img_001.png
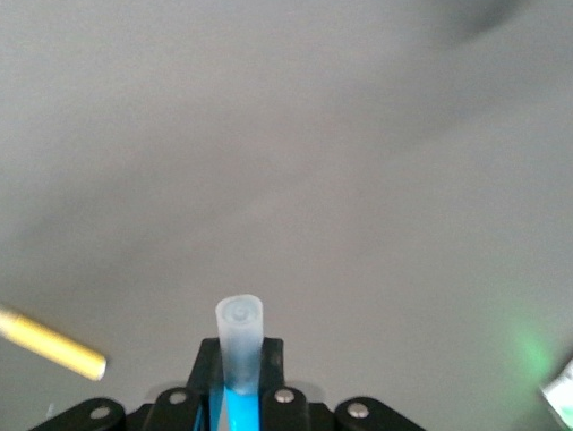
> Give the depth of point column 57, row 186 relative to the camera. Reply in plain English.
Roughly 32.0 centimetres.
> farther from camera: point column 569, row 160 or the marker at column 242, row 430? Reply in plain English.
Point column 569, row 160 is farther.
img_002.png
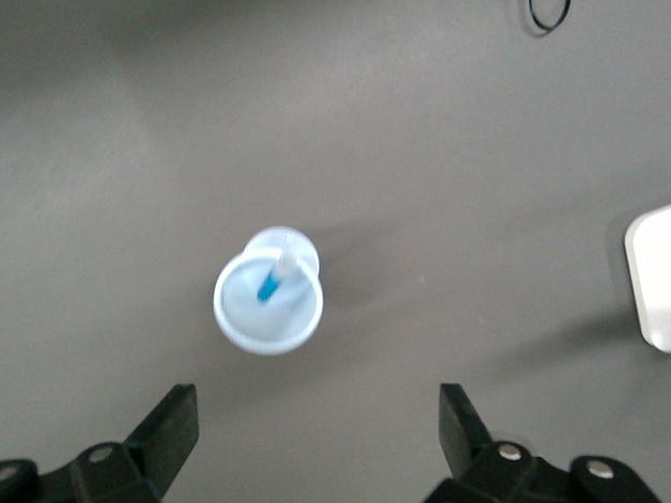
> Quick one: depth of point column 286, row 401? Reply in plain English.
Depth: 47.9 centimetres.
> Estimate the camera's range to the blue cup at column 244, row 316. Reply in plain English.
Maybe 39.2 centimetres.
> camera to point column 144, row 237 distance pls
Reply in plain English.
Its depth is about 42.4 centimetres.
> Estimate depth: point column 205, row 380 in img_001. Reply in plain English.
Depth: 12.9 centimetres.
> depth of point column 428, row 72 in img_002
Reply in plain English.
Looks like 40.1 centimetres.
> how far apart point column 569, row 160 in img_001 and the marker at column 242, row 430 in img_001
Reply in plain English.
roughly 37.2 centimetres
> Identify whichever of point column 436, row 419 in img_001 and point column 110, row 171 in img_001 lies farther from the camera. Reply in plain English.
It would be point column 436, row 419 in img_001.
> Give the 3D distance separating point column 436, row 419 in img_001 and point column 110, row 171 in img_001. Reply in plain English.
It comes to 50.9 centimetres.
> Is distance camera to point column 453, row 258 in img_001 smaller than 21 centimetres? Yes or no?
No.
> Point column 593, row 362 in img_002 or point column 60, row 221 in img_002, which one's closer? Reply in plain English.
Point column 60, row 221 in img_002, by the look of it.
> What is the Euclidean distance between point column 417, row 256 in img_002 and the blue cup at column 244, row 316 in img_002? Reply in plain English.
The distance is about 19.1 centimetres.
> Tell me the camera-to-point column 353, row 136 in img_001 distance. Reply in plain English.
Close to 34.2 centimetres.
